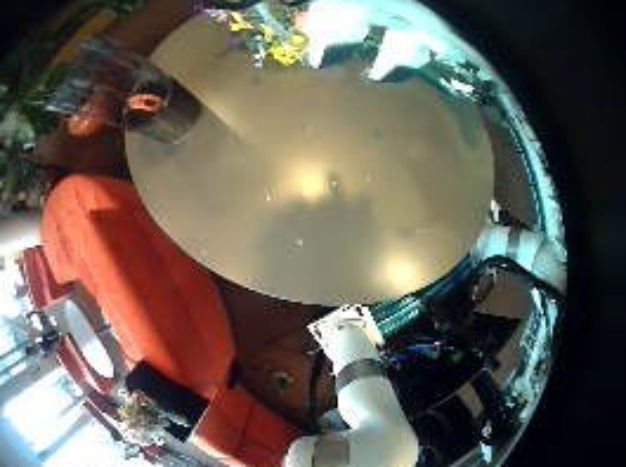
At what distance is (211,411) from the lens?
594 mm

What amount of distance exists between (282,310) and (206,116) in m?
1.058

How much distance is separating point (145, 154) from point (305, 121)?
1.097ft

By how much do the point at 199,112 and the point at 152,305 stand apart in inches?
26.79

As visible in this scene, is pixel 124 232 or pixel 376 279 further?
pixel 124 232

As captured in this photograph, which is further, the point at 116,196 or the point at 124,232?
the point at 116,196

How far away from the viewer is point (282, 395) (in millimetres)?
1098

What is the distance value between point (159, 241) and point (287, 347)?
42.25 inches

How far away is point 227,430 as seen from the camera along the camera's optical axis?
1.976 ft

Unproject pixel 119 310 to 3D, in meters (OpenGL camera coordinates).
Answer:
(-0.748, -0.281, -0.369)

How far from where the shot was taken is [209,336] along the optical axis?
0.675 metres

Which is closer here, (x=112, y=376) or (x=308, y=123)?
(x=308, y=123)

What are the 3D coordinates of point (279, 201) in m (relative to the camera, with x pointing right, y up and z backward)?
(-0.051, 0.053, -0.288)

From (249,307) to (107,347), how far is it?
1.492 m

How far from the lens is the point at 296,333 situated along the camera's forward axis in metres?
1.065

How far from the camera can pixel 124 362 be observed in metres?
0.680

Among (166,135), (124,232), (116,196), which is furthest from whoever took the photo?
(116,196)

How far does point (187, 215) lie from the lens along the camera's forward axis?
0.904ft

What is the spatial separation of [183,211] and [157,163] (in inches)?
5.02

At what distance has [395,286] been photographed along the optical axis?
12.27 inches

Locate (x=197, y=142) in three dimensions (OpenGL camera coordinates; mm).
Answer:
(-196, 183, -270)

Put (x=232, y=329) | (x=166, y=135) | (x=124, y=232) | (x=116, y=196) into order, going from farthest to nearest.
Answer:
(x=232, y=329) → (x=116, y=196) → (x=124, y=232) → (x=166, y=135)

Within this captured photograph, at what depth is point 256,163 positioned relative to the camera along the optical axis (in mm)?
282
